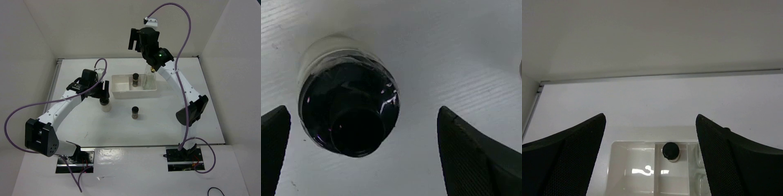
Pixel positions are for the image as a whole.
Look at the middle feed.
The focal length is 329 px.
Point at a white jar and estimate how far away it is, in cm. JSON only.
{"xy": [350, 107], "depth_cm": 15.6}
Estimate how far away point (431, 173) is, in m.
0.323
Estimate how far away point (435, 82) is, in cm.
30.5
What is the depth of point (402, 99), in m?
0.302
